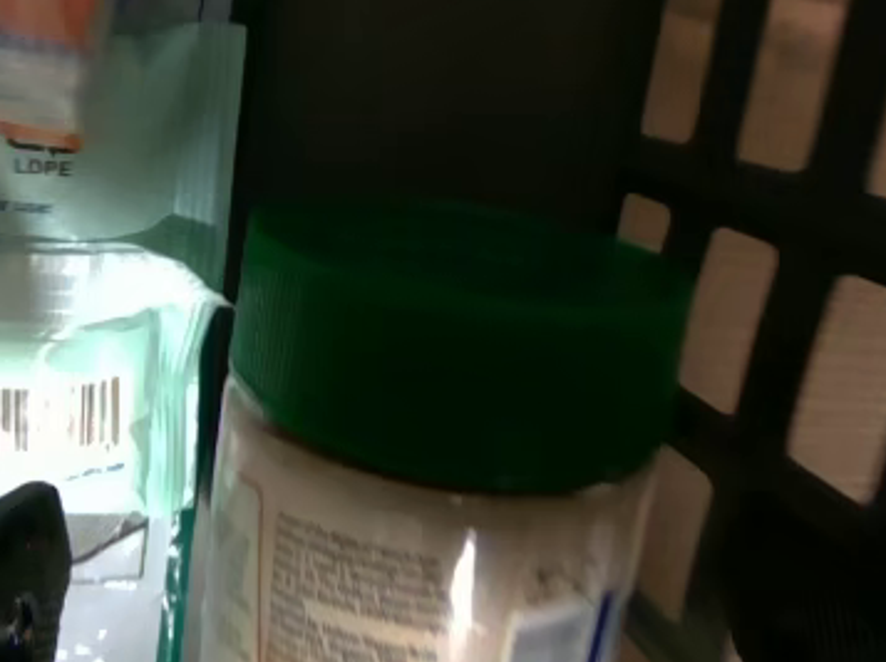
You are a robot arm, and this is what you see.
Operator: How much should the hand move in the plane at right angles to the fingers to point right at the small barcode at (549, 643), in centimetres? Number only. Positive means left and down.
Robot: -2, 2
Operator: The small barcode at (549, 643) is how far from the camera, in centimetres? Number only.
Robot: 10
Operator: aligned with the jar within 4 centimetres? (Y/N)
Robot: Y
